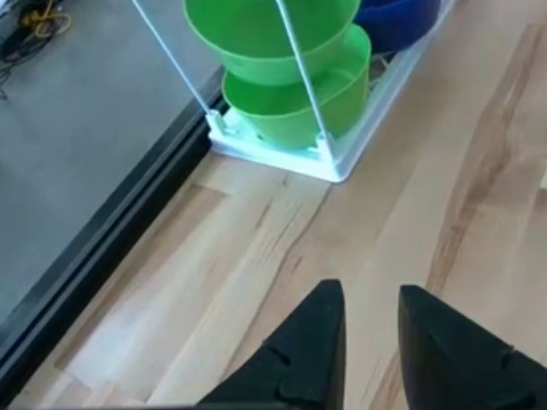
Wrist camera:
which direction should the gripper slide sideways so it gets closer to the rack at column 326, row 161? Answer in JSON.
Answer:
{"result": "left"}
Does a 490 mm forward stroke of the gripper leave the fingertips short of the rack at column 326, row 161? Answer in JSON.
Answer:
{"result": false}
